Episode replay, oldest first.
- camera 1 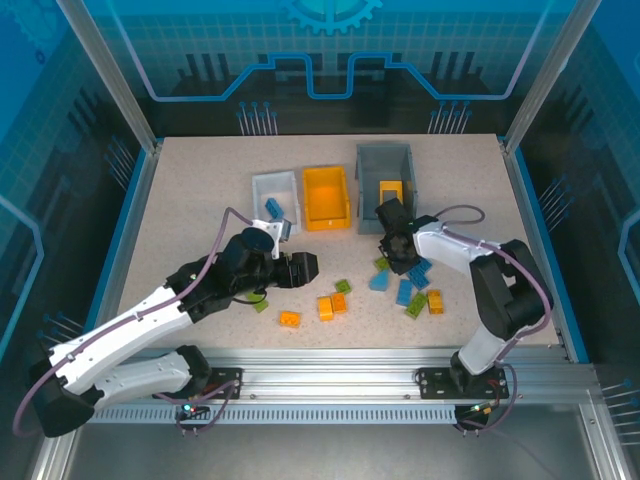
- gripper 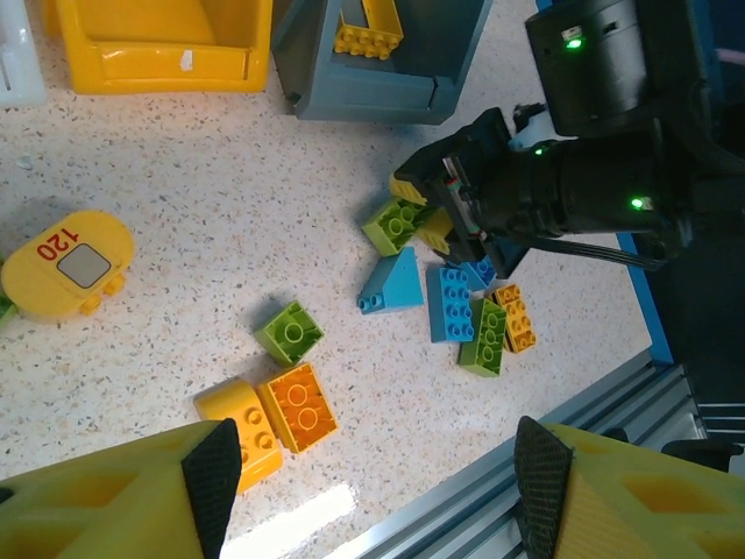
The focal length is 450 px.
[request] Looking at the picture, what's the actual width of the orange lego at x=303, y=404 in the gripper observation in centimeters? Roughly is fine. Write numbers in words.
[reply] Three centimetres
